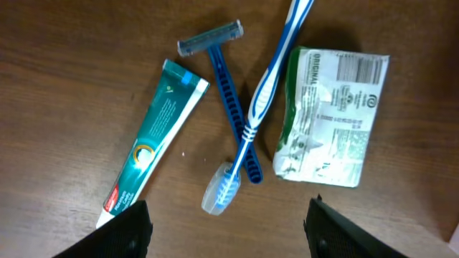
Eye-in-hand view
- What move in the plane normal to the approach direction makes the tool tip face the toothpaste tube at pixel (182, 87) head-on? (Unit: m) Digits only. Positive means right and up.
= (-0.034, +0.026)
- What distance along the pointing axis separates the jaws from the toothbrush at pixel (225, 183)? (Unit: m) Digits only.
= 0.062
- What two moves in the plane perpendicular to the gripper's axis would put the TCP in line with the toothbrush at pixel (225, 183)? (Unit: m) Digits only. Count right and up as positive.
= (-0.003, -0.035)
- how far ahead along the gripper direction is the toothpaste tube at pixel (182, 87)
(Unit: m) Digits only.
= 0.092
